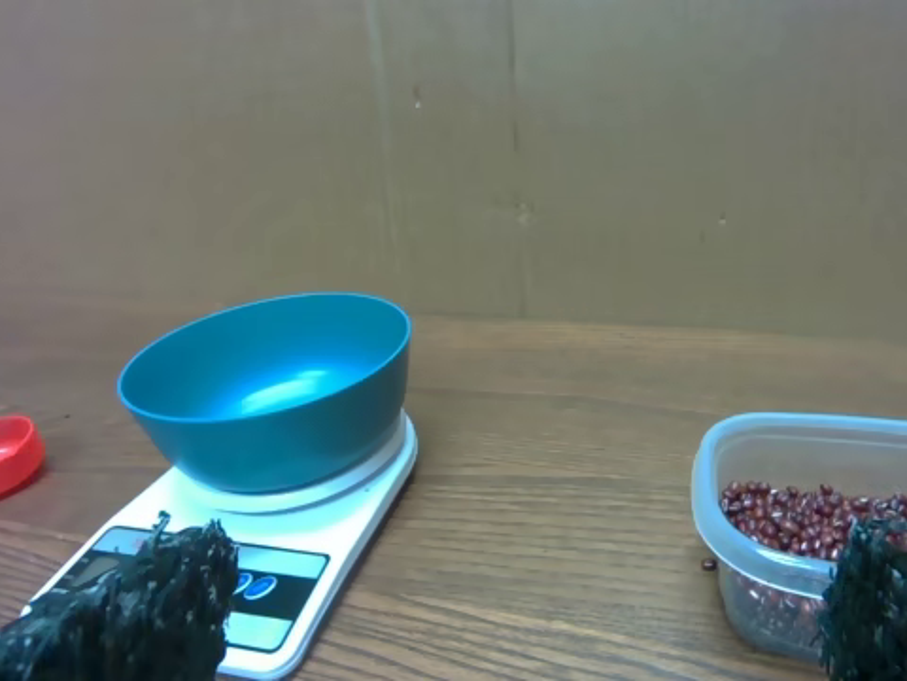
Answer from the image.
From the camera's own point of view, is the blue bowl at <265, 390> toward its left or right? left
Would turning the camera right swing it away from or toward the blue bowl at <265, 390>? away from
